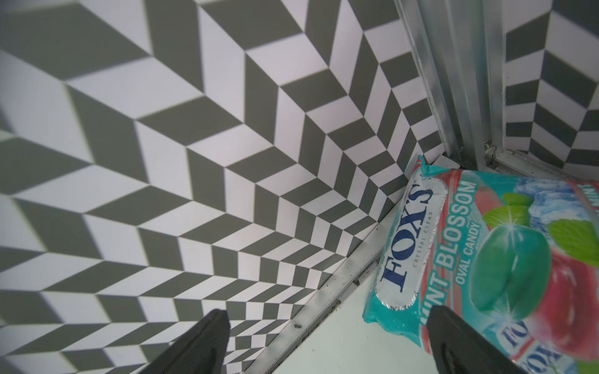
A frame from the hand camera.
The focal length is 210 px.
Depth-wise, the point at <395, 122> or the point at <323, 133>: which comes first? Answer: the point at <323, 133>
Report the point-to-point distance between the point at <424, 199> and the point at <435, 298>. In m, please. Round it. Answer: 0.07 metres
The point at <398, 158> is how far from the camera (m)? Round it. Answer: 0.20 metres
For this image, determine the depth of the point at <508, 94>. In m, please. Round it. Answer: 0.16 metres
